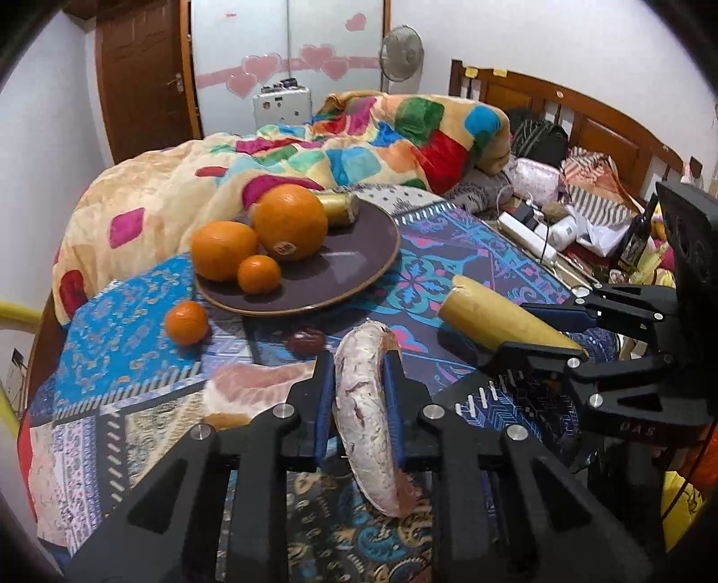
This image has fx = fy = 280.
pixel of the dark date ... (306, 342)
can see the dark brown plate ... yes
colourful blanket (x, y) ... (359, 143)
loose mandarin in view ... yes
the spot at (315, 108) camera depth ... 172 cm
